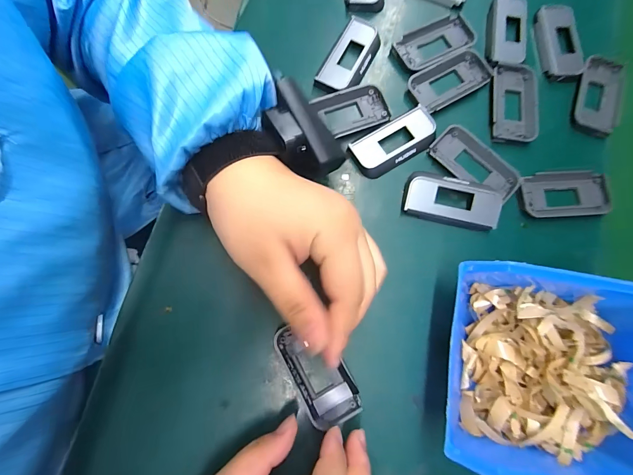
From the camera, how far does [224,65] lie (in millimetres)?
191

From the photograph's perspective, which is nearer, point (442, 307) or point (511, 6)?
point (442, 307)

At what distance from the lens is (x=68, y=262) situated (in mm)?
183

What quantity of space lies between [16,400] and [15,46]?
170 mm

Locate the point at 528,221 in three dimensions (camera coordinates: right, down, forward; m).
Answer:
(0.177, -0.013, 0.269)

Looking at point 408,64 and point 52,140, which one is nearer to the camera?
point 52,140

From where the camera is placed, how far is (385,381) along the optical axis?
0.242 metres

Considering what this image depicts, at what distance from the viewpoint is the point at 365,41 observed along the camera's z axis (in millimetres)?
287

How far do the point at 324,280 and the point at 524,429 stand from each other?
0.172 m

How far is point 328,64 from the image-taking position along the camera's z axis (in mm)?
283

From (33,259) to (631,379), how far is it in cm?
37.3

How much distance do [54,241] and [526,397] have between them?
1.008 feet

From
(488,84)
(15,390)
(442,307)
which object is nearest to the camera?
(15,390)

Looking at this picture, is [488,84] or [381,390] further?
[488,84]

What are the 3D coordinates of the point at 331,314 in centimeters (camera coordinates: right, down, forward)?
(0.8, 4.3, 17.9)

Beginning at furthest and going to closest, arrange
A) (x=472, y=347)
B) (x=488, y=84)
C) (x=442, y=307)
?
(x=488, y=84), (x=442, y=307), (x=472, y=347)

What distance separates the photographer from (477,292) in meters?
0.246

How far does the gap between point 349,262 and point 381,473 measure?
0.530ft

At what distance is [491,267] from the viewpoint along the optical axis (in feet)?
0.670

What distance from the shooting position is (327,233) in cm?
17.3

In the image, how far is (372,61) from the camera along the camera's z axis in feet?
0.965

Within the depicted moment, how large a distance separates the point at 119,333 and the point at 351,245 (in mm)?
183

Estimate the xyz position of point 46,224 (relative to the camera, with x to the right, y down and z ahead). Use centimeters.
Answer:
(-14.2, -0.7, 16.9)
